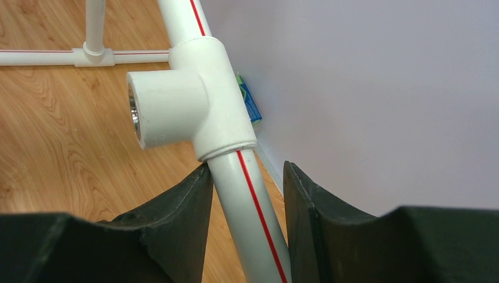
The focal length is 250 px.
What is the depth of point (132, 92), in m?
0.117
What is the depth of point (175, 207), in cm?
8.4
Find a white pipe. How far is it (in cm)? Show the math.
Position in the image: (243, 194)
Edges: (229, 227), (274, 212)
Apparent span = √((274 − 229)² + (227 − 212)²) = 47 px
Actual span ≈ 2.3 cm
Depth = focal length × actual span / apparent span = 250 × 2.3 / 47 = 12.2 cm
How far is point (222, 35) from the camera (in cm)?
58.2
